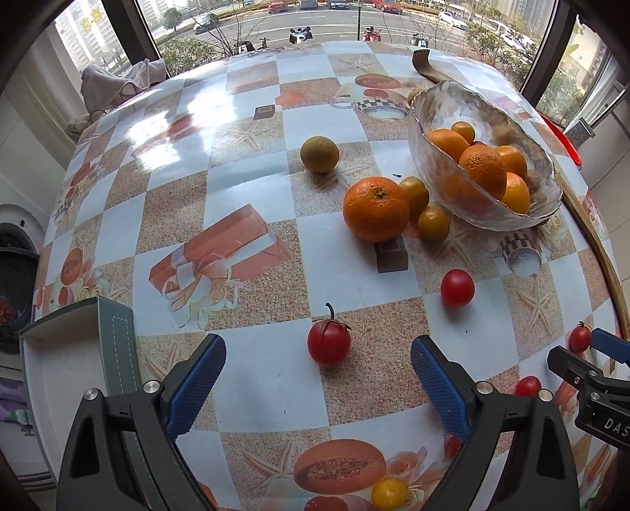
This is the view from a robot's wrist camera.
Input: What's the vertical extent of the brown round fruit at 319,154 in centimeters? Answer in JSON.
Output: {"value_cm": 2.3}
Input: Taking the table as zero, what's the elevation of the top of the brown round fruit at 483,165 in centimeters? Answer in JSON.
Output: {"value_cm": 5.8}
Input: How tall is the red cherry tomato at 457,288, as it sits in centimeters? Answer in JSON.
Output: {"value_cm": 1.7}
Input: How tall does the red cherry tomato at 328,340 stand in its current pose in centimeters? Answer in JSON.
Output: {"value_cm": 1.8}
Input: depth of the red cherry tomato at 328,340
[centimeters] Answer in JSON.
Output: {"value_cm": 11.3}
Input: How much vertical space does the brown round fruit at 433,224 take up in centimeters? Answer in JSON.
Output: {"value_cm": 2.0}
